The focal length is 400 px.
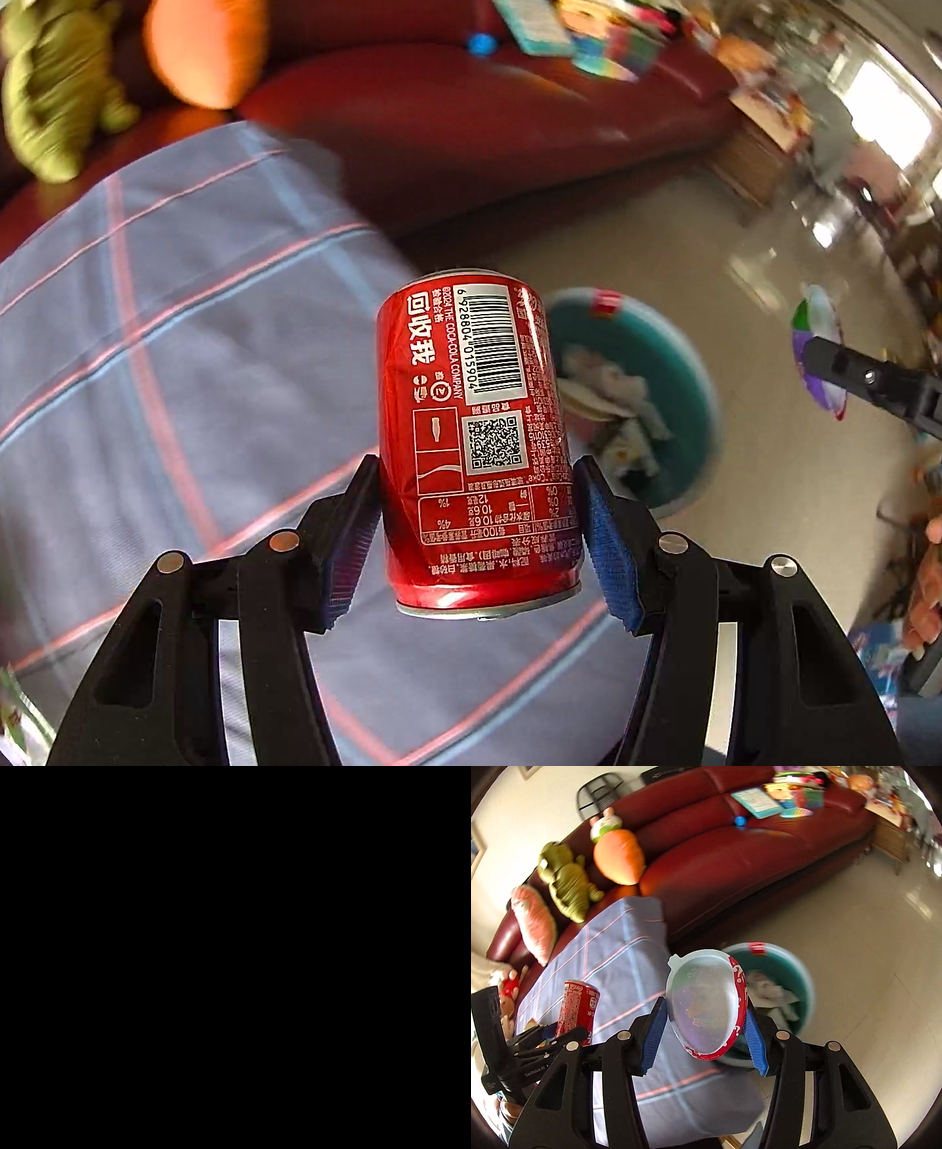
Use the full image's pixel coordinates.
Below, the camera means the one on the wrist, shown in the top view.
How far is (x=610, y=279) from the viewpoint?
1.052 m

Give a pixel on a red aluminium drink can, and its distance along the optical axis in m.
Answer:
[478, 438], 0.101 m

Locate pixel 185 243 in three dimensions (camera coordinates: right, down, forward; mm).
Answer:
(-234, -111, 254)

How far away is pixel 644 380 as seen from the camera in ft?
1.340

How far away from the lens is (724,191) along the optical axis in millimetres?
1605

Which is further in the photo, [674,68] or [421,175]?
[674,68]

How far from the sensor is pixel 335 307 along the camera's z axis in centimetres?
25.3

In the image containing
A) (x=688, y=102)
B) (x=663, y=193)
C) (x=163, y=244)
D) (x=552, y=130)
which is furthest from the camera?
(x=663, y=193)

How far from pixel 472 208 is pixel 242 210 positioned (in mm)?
423

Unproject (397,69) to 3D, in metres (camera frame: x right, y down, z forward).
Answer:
(-0.145, -0.601, 0.599)

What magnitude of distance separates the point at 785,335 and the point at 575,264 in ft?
2.940

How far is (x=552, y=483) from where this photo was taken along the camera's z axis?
0.329 ft

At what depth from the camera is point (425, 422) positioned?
104 mm

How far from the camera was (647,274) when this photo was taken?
43.55 inches

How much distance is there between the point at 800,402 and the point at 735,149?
3.617 ft

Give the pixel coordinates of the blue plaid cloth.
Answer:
(160, 346)

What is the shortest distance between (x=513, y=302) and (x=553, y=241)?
41.15 inches

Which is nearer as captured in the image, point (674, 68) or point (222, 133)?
point (222, 133)

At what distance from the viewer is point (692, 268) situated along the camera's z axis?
3.893 feet
